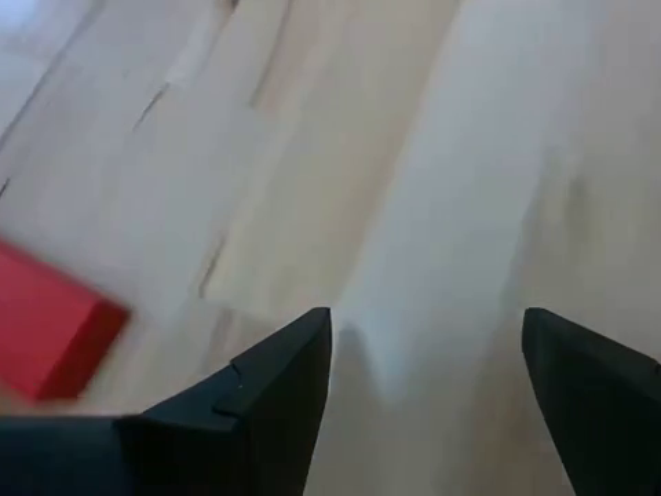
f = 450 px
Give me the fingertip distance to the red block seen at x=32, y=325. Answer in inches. Approx. 4.2 in
